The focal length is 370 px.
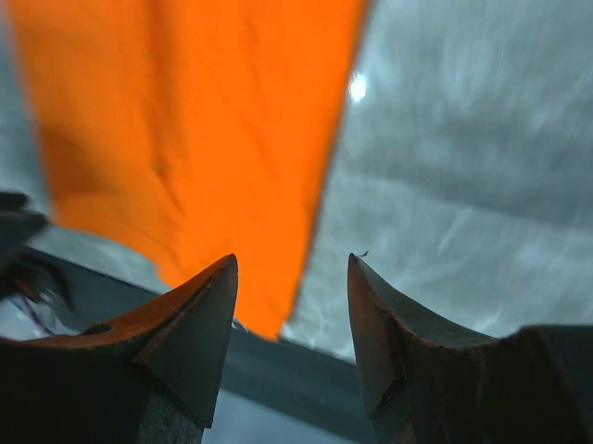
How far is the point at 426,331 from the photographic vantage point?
7.4 centimetres

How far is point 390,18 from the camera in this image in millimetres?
140

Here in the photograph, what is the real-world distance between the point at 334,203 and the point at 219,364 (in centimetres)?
10.7

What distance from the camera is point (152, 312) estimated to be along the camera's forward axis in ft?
0.29

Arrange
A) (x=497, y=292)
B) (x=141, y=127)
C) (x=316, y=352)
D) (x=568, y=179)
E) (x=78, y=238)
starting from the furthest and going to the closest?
(x=78, y=238) > (x=316, y=352) > (x=141, y=127) > (x=497, y=292) > (x=568, y=179)

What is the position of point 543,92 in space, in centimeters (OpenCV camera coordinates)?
(8.9, -4.8, 13.4)

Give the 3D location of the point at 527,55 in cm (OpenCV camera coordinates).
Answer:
(8.1, -5.9, 13.0)

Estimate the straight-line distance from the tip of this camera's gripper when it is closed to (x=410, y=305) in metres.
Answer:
0.07

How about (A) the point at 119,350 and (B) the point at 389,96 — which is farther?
(B) the point at 389,96

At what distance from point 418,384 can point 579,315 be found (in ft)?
0.56

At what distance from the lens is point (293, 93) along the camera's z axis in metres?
0.17

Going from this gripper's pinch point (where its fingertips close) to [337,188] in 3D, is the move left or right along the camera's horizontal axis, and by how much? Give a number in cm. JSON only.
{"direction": "right", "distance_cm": 2.3}

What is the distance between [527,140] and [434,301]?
103 millimetres

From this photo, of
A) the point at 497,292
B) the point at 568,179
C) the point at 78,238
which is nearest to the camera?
the point at 568,179

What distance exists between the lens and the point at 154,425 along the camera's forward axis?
0.07m

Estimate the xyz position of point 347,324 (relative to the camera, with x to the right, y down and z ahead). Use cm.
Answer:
(3.0, 7.2, 25.0)

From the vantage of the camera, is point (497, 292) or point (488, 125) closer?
point (488, 125)

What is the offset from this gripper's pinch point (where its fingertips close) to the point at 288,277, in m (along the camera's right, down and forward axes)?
(-0.005, 0.019, 0.090)

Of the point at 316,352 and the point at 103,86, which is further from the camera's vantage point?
the point at 316,352

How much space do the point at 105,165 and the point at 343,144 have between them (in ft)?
0.56

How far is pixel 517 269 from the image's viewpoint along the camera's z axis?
0.582 feet

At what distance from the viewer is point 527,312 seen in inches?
7.42

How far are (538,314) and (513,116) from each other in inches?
4.24

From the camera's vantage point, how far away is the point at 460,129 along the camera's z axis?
0.15 metres

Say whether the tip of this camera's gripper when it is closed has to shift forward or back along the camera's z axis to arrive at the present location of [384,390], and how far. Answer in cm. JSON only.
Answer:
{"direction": "back", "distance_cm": 7.2}

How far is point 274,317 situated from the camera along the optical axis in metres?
0.26

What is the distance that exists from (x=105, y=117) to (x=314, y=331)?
0.20 meters
